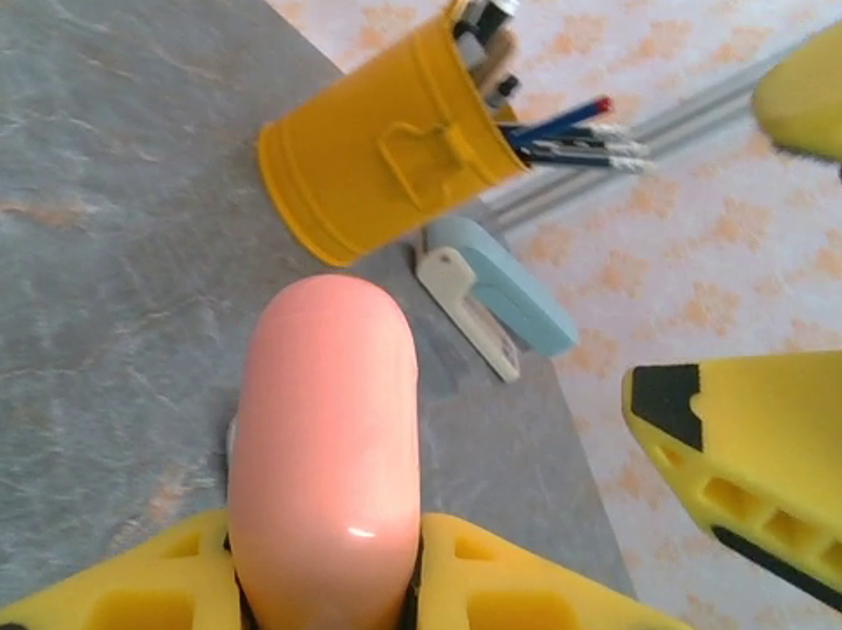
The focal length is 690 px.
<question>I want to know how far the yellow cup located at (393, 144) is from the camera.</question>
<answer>roughly 32.0 centimetres</answer>
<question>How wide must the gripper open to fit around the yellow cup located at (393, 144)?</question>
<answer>roughly 11.3 centimetres</answer>
